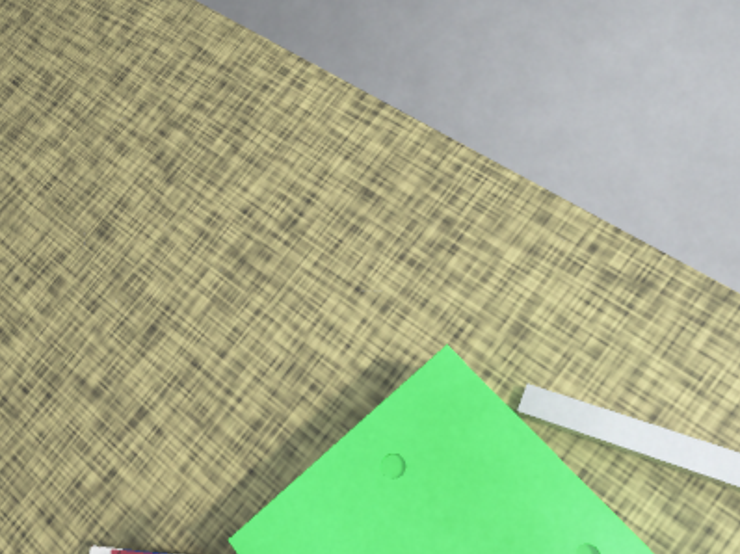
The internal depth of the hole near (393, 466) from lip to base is 0.3 centimeters.
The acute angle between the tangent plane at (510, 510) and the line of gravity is 90 deg.
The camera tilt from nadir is 25 deg.
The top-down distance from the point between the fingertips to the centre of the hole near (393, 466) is 7.0 centimeters.
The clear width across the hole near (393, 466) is 1.2 centimeters.
